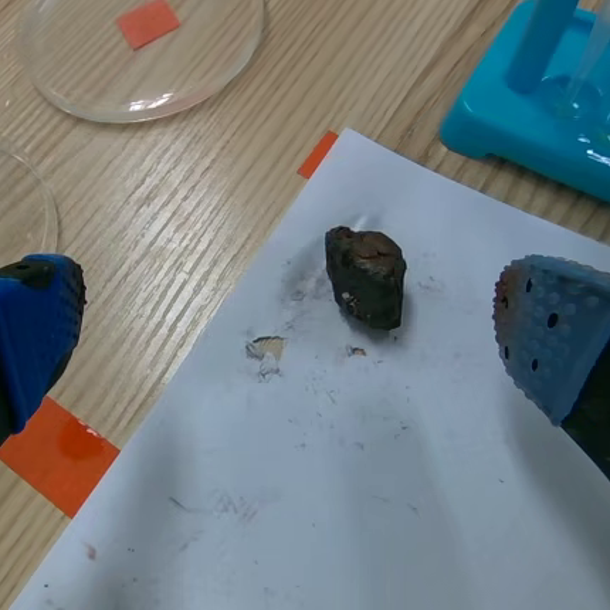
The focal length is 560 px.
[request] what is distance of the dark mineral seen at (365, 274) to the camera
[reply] 13.4 cm
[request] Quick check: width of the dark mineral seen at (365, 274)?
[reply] 1.9 cm
